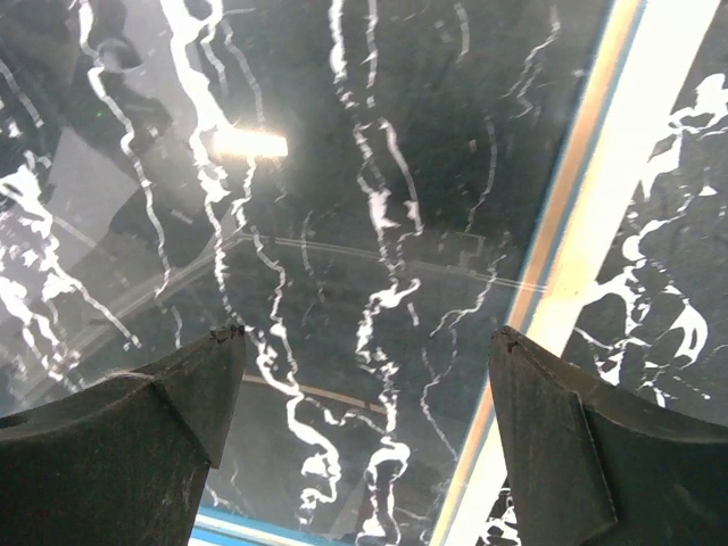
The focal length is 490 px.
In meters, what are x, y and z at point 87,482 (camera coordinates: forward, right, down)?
(0.072, -0.040, 0.030)

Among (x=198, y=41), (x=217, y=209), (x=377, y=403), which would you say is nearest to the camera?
(x=198, y=41)

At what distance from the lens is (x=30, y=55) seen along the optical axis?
0.181 m

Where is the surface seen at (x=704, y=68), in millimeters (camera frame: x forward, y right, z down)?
(135, 97, -58)

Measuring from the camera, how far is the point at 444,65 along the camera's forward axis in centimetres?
15.1

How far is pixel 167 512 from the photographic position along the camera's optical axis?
3.83 inches

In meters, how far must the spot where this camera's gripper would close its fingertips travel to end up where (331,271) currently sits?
0.058

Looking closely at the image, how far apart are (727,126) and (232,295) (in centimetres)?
19.2

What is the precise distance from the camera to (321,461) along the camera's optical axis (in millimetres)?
273

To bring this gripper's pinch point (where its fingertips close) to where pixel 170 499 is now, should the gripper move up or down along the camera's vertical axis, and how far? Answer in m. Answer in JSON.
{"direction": "down", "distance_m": 0.026}

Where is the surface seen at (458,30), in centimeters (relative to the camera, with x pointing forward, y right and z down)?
(14.5, 2.8, -7.2)

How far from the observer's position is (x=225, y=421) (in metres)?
0.134

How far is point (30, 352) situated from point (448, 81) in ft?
0.862

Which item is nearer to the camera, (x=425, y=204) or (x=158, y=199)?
(x=425, y=204)

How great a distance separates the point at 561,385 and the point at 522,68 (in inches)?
3.93

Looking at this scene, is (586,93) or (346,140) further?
(346,140)

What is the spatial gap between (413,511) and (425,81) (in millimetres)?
234

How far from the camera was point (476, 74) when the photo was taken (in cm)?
15.0

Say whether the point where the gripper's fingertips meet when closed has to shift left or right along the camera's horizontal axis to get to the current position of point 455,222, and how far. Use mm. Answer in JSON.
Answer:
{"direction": "right", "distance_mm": 34}

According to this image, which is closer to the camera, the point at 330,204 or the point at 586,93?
the point at 586,93

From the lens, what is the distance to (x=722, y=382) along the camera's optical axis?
18.9 centimetres

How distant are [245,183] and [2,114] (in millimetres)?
99

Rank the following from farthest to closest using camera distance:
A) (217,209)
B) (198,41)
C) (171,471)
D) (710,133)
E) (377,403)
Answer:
(377,403), (217,209), (198,41), (710,133), (171,471)

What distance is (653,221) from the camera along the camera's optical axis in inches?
6.38

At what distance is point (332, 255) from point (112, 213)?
0.314 feet

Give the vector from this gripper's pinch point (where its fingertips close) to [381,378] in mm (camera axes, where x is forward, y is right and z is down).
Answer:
(80, 9, 30)

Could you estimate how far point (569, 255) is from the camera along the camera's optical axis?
0.168 meters
